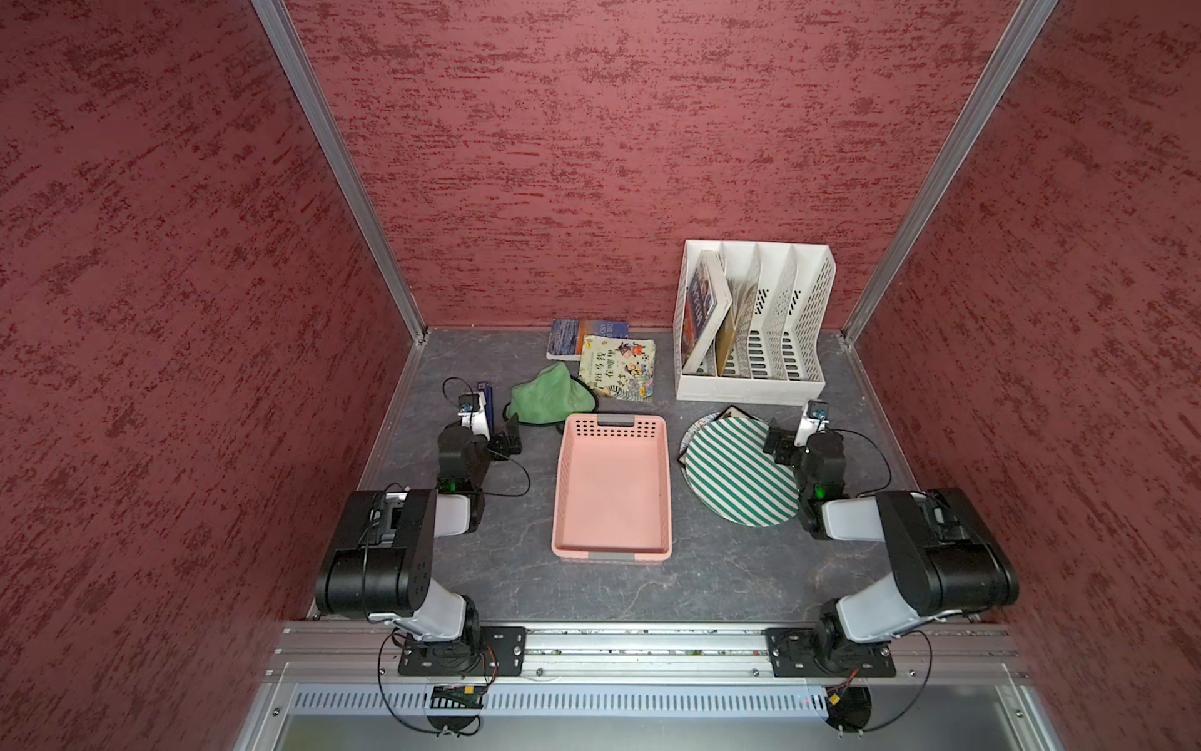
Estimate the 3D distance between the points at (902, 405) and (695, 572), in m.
0.65
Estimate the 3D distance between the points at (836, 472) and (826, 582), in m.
0.26
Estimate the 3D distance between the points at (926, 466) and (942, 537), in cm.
54.5
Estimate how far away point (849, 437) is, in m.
1.03
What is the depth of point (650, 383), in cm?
110.8
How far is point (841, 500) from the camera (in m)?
0.69
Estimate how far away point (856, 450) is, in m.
1.01
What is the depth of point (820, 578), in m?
0.83
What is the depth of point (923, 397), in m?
0.99
